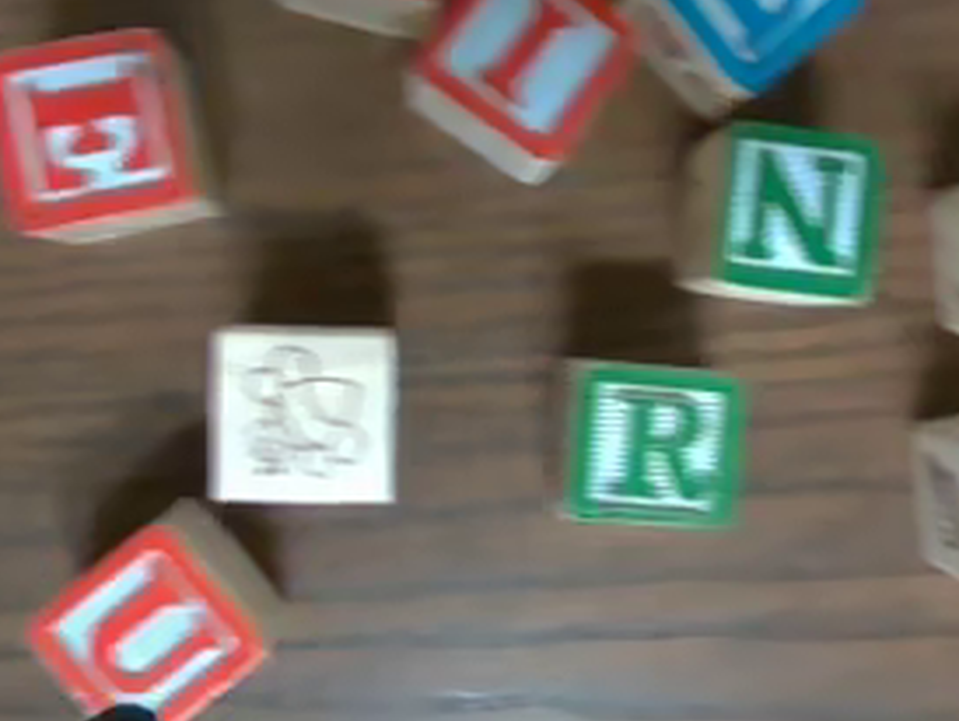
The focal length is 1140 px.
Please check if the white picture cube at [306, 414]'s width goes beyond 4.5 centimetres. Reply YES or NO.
NO

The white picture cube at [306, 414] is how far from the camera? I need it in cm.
19.6 centimetres

